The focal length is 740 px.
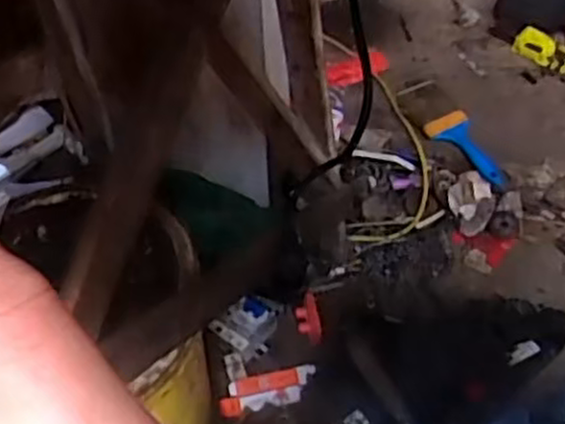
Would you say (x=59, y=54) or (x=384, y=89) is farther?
(x=384, y=89)

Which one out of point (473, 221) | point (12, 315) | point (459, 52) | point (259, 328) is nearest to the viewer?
point (12, 315)

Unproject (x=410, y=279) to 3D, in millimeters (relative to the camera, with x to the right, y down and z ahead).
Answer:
(187, 99, 1099)

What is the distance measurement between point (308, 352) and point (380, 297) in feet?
0.448

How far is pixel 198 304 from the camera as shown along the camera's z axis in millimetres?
674

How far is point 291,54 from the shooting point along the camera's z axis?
813mm

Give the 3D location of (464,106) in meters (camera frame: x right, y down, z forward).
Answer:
(0.290, -0.167, 1.198)

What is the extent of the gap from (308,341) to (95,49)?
48.7cm

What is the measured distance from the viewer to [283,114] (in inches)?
34.24

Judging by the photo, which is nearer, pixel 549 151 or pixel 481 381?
pixel 481 381

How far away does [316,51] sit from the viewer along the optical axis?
2.619 feet

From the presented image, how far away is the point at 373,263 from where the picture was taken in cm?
110.9

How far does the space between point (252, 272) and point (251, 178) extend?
1.223ft

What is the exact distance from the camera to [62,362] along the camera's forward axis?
4.70 inches

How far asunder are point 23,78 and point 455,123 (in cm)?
64.8

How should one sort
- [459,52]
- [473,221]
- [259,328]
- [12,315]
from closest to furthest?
[12,315], [259,328], [473,221], [459,52]

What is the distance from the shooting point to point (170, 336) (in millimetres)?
629

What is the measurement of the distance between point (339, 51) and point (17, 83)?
0.565 meters

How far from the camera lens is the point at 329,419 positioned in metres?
0.843

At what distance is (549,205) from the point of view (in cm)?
115.1

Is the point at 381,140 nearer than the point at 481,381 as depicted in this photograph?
No

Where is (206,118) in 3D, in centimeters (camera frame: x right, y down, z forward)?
(-10.5, -13.0, 102.8)

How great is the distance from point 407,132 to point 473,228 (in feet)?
0.600
